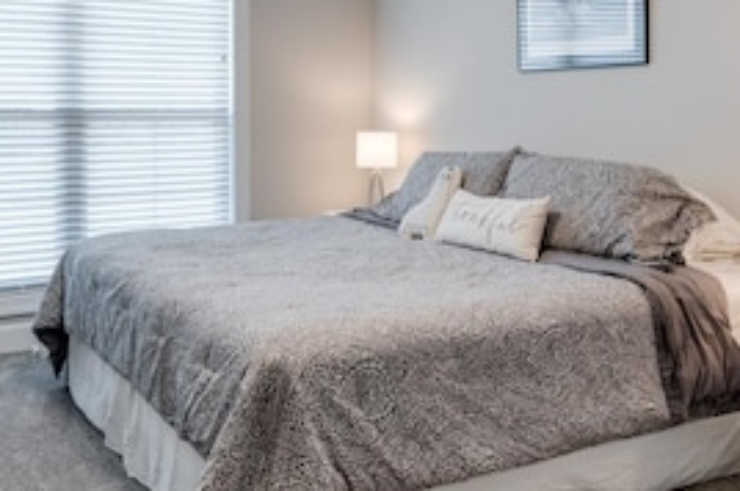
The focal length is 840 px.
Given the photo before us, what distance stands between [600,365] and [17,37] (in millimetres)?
3028

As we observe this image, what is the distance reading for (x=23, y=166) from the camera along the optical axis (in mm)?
3987

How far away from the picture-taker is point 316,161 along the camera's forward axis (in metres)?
4.92

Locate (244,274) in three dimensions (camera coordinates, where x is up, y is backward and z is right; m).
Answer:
(-0.09, -2.77, -0.42)

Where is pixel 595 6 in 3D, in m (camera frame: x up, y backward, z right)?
(1.05, -3.65, 0.97)

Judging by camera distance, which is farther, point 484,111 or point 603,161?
point 484,111

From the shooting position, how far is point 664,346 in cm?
266

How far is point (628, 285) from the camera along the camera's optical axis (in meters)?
2.70

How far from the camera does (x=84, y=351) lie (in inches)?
127

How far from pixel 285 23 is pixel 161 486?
2.93 metres

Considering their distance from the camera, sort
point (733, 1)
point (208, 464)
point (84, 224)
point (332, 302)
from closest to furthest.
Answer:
point (208, 464) < point (332, 302) < point (733, 1) < point (84, 224)

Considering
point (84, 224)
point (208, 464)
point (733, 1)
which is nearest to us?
point (208, 464)

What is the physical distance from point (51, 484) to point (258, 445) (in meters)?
1.09

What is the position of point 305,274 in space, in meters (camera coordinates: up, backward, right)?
(-0.09, -2.81, -0.22)

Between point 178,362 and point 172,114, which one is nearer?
point 178,362

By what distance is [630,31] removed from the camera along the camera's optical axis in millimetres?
3523

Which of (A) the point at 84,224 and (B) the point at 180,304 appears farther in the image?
(A) the point at 84,224

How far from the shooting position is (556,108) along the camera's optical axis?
12.8ft

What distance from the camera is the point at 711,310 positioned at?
2.79 metres

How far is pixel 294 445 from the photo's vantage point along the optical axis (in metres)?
1.99

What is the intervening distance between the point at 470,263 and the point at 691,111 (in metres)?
1.12

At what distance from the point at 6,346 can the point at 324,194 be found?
1.95 meters

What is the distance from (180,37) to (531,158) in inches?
78.6
